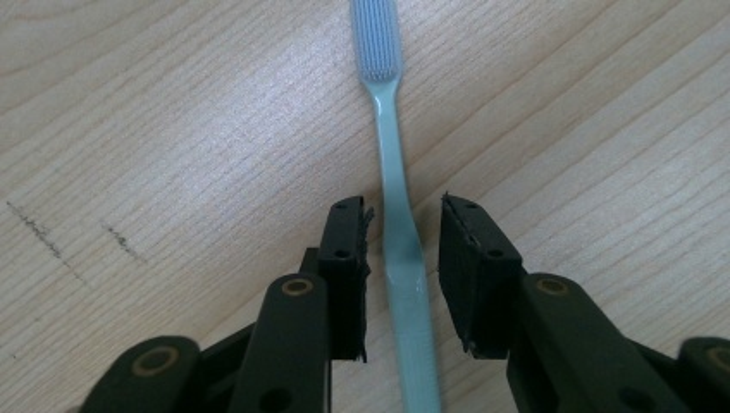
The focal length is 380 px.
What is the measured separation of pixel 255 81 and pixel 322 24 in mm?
25

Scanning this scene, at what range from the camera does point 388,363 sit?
12.9 cm

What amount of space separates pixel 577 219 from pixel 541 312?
0.065 m

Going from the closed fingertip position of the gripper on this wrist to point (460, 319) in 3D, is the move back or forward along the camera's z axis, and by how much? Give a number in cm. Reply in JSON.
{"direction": "back", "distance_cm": 3.1}

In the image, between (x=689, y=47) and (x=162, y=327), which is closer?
(x=689, y=47)

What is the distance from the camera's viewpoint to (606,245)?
11.7cm

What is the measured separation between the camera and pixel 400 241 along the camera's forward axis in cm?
10.4

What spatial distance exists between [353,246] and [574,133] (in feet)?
0.258

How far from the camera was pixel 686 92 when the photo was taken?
0.348 feet

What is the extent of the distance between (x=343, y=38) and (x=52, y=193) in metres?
0.104

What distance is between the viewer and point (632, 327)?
4.84 inches

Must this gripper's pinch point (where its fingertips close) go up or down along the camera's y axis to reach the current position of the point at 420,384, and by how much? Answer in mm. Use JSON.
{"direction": "down", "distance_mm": 53}

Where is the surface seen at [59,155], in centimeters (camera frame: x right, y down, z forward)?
(-9.6, -1.6, 11.6)

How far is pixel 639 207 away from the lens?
114mm

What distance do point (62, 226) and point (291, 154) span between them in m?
0.080

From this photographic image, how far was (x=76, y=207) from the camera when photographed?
11.9 centimetres

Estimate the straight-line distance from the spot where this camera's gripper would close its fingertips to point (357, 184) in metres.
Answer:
0.019

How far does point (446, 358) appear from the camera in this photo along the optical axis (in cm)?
12.8

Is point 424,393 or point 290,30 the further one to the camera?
point 424,393

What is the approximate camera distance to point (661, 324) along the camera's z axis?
0.401ft

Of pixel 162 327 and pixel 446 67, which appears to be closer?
pixel 446 67

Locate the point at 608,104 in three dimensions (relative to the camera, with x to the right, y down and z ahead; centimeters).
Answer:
(7.0, -3.0, 10.7)

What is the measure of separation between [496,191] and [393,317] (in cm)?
5.2

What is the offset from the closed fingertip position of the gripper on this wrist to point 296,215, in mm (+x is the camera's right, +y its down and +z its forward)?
(-31, -5, 4)

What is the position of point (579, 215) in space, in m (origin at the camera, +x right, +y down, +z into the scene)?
(0.066, 0.003, 0.115)
